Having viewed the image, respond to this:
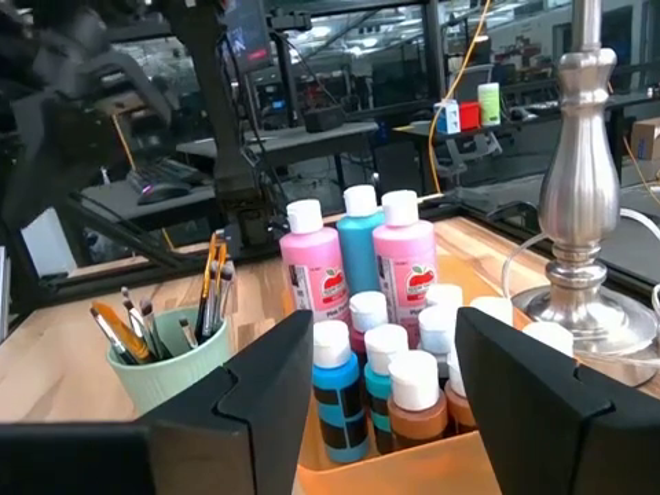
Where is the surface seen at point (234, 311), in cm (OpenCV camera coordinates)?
(-12.4, 8.4, 58.8)

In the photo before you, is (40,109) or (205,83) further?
(205,83)

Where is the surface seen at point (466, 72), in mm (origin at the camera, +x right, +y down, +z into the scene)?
(818, -1046, 2616)

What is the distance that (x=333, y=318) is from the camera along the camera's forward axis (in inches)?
14.91

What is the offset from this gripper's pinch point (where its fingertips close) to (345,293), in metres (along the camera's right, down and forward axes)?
(-0.001, 0.021, 0.278)

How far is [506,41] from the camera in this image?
3472mm

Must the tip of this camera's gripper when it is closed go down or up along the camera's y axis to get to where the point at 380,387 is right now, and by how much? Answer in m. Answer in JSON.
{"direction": "down", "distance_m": 0.068}

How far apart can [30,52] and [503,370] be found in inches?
13.83

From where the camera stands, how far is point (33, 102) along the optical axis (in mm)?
273

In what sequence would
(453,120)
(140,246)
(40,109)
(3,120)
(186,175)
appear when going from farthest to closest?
1. (453,120)
2. (186,175)
3. (140,246)
4. (3,120)
5. (40,109)

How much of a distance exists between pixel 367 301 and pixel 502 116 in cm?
250.9

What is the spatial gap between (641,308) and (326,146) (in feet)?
3.09

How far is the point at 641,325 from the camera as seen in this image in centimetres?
33.7

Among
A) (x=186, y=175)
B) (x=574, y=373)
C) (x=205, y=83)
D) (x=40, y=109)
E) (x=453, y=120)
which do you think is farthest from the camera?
(x=453, y=120)

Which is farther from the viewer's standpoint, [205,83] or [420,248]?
[205,83]

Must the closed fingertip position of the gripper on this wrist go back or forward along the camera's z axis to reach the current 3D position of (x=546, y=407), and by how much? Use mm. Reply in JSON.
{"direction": "back", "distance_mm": 43}

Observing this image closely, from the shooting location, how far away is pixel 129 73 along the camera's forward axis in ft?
0.92

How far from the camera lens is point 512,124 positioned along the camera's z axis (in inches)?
97.98

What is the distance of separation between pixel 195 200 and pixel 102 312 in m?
0.83

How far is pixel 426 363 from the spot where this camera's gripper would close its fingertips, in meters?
0.14

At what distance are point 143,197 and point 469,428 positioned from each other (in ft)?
3.45

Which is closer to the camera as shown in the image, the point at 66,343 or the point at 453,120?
the point at 66,343

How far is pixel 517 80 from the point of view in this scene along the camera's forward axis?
11.563ft

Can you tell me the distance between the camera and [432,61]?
138.21 inches

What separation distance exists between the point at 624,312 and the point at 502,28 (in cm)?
375.5

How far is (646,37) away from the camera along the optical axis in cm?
408.0

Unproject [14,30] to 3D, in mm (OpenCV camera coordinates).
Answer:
(-196, -135, 284)
